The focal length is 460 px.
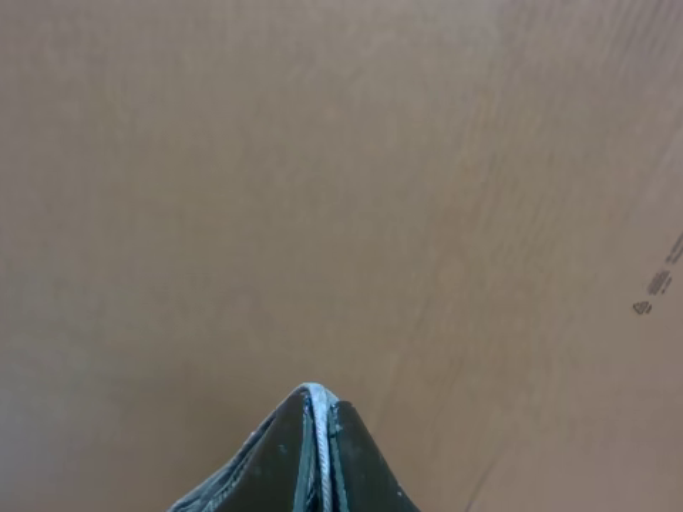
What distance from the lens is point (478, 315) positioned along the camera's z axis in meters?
0.384

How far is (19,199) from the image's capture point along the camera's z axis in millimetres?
347

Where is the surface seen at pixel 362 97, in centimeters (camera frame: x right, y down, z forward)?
(1.3, -10.4, 30.3)

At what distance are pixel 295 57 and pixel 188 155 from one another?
0.102 metres

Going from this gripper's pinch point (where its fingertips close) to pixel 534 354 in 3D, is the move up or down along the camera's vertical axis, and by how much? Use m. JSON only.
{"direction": "down", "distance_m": 0.051}

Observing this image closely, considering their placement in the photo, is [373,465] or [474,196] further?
[474,196]

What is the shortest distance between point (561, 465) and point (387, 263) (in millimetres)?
290

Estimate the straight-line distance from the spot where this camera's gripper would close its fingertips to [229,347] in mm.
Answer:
331

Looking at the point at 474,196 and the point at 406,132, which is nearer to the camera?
the point at 406,132

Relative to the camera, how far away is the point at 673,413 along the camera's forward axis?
0.429m

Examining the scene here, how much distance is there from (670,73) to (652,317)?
7.61 inches

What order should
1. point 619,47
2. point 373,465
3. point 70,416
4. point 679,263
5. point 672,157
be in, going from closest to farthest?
point 373,465, point 619,47, point 672,157, point 679,263, point 70,416

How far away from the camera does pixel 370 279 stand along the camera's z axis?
371mm

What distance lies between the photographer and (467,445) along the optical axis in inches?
17.90

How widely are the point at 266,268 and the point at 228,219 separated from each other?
1.95 inches

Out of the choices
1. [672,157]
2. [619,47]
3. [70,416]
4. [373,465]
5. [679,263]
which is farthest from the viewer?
[70,416]

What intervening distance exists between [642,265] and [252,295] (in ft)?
1.007

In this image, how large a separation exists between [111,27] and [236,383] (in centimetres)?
30.4

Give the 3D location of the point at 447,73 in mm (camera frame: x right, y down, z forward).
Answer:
(67, -116, 295)

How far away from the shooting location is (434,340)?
398mm

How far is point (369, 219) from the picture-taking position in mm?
347

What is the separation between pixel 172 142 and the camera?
0.321 m

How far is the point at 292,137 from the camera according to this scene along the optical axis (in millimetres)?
318

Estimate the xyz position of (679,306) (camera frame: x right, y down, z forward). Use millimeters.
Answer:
(272, 41, 379)

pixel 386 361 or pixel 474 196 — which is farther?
pixel 386 361

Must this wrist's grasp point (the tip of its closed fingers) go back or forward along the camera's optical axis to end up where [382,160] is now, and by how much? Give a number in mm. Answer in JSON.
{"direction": "forward", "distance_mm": 229}

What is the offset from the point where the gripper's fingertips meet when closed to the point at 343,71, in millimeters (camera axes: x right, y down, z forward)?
(6, -152, 200)
